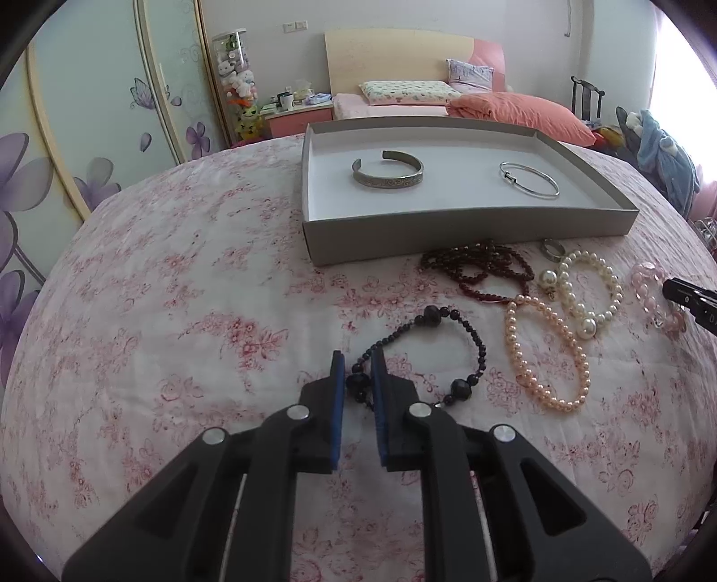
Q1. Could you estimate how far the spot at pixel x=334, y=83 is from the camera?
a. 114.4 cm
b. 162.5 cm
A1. b.

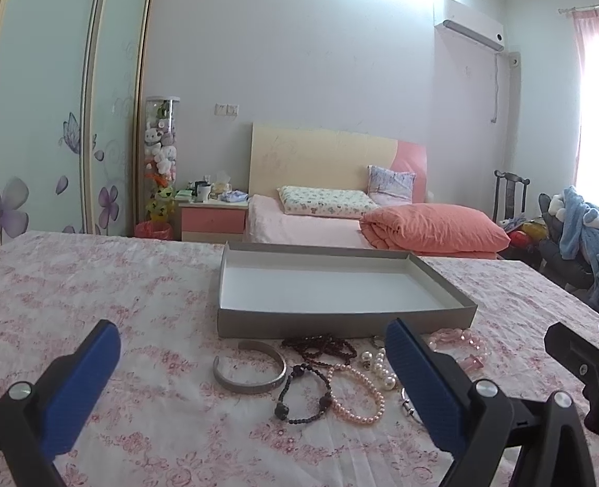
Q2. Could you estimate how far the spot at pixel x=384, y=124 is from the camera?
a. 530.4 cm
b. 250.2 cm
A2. b.

